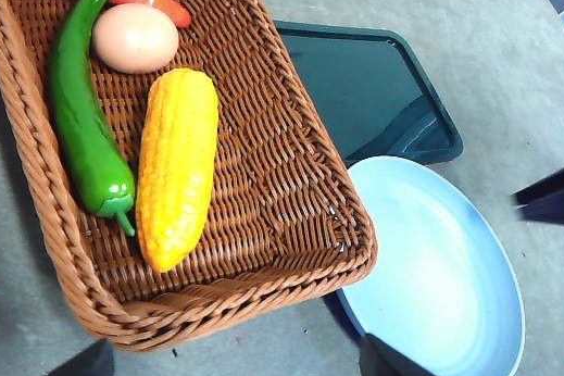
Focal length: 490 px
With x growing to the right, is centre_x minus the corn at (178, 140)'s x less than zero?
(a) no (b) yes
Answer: (a)
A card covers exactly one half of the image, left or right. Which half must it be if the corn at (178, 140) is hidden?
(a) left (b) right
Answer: (a)
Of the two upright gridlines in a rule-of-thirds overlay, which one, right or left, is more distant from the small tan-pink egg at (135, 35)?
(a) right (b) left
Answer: (a)
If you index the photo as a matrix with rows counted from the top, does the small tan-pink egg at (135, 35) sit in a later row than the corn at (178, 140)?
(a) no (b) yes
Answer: (a)
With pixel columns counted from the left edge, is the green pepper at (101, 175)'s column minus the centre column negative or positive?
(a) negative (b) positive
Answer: (a)
